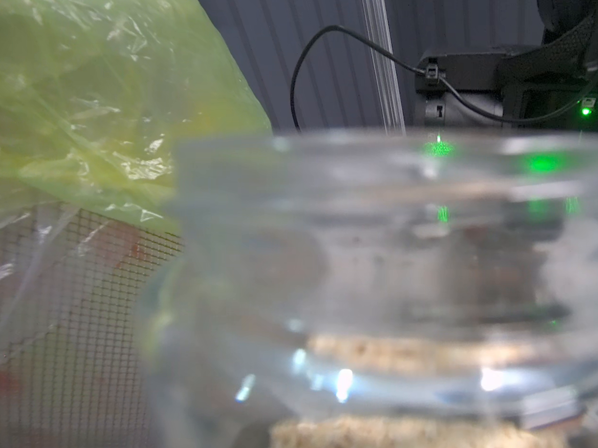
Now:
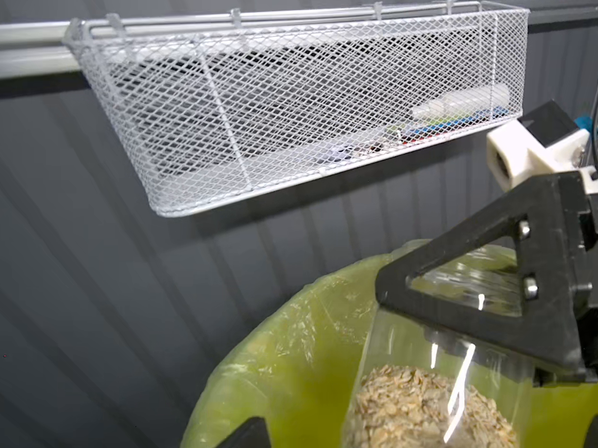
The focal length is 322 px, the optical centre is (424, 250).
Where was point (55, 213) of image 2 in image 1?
out of view
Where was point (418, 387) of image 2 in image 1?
moved
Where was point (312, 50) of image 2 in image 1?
out of view
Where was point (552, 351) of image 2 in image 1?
moved
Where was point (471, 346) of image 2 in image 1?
moved
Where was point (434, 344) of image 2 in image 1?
moved
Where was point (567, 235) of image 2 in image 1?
moved
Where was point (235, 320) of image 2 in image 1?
out of view
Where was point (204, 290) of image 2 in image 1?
out of view
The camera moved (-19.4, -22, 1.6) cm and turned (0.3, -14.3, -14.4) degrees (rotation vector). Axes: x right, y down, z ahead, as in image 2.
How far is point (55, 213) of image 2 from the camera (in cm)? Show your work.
Same point in image 1: out of view, so can't triangulate
Depth by eye ≈ 29.3 cm
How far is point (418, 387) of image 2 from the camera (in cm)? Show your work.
Same point in image 1: it moved, so can't triangulate
Depth by eye ≈ 12.4 cm
